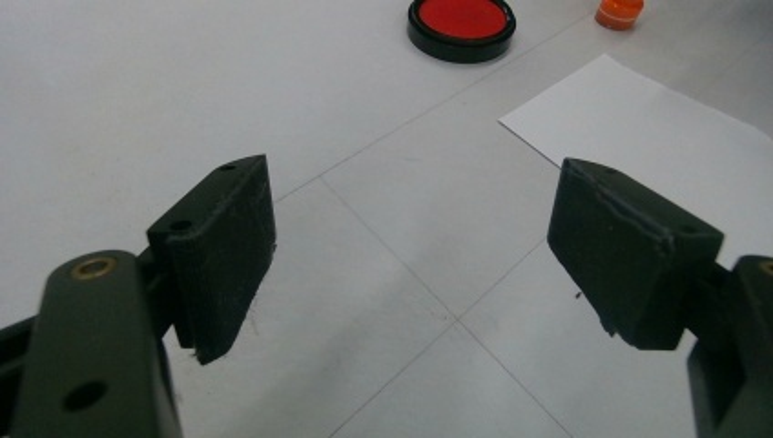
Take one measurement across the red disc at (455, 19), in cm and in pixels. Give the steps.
Actual size ≈ 5.4 cm
Endpoints: (422, 19), (505, 19)
Size in pixels = 505 - 422 = 83 px
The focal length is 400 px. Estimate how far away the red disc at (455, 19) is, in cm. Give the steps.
Depth = focal length × actual size / size in pixels = 400 × 5.4 / 83 = 26.0 cm
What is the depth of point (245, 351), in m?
0.144
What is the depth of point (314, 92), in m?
0.224
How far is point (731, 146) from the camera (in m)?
0.213
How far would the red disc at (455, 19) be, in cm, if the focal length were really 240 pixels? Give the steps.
Depth = focal length × actual size / size in pixels = 240 × 5.4 / 83 = 15.6 cm
